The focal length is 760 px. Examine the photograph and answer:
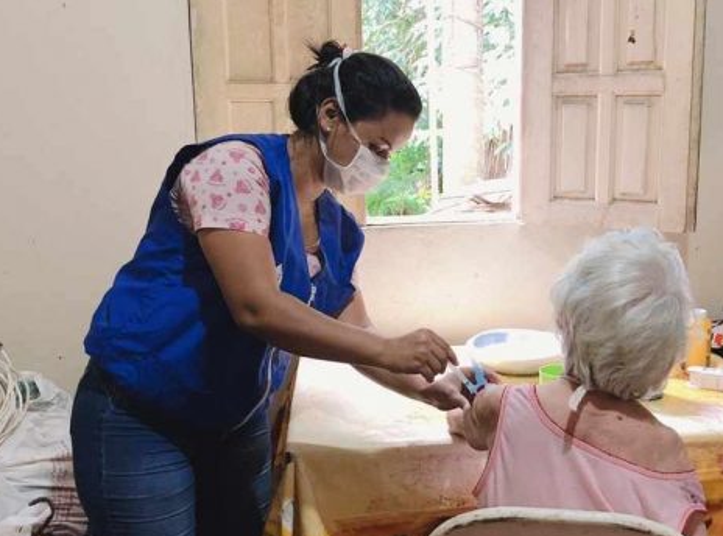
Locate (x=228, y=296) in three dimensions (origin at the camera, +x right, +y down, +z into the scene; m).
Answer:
(-0.20, 0.04, 1.15)

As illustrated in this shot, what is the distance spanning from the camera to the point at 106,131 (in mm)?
2323

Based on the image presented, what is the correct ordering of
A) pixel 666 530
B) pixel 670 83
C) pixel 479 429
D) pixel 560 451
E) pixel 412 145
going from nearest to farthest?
pixel 666 530, pixel 560 451, pixel 479 429, pixel 670 83, pixel 412 145

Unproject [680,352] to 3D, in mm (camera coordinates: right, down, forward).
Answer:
(495, 132, 1168)

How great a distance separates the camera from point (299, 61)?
2.24 m

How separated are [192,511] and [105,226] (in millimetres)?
1286

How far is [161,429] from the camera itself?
4.16ft

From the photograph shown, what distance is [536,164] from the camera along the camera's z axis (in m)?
2.39

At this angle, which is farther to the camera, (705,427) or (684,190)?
(684,190)

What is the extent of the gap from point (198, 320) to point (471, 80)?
10.9ft

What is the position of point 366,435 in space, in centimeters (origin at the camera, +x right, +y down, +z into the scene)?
(1, 33, 152)

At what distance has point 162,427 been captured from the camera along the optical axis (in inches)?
49.9

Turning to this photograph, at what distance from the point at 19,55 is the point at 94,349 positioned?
1392mm

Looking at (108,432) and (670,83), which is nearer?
(108,432)

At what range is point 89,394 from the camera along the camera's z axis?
1.28 meters

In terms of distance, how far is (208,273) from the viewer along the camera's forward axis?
1230 mm

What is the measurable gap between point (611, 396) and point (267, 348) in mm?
582

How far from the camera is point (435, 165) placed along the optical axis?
13.9ft

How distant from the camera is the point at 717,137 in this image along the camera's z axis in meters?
2.47

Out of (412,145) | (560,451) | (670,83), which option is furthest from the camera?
(412,145)

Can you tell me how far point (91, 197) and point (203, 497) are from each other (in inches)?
49.3

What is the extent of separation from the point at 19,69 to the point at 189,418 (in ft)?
4.91

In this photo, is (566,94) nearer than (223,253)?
No
